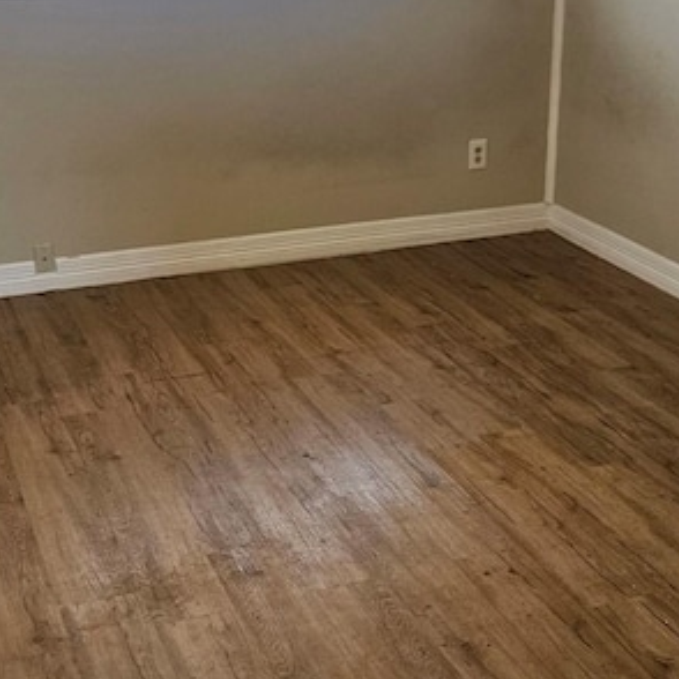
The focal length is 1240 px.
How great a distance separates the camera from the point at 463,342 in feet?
13.4

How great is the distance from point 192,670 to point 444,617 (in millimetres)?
542

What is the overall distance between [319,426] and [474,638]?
107 centimetres

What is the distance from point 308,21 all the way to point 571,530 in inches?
94.7

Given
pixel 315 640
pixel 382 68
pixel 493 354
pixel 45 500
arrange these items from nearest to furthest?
pixel 315 640 → pixel 45 500 → pixel 493 354 → pixel 382 68

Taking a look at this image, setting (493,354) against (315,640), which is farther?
(493,354)

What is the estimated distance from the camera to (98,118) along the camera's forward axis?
444 centimetres

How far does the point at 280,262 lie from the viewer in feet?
15.9

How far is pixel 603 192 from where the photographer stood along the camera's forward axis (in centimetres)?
484

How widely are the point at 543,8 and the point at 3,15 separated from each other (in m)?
2.10

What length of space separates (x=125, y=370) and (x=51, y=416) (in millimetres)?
372

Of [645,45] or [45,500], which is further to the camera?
[645,45]

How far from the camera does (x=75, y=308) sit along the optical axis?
4.39 m

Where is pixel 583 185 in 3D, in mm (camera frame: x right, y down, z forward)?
(983, -620, 4972)

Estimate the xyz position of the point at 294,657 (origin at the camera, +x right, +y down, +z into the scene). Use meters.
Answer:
(-0.09, 0.64, 2.51)

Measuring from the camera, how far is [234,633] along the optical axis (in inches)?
102

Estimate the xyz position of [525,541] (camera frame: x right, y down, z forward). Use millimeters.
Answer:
(438, 476, 2914)

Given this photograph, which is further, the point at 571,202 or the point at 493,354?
the point at 571,202

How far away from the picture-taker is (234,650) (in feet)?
8.30

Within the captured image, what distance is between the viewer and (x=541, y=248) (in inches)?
197

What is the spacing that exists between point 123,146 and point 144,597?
2.22 m

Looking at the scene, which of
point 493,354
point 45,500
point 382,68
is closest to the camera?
point 45,500

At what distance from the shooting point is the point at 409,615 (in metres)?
2.64
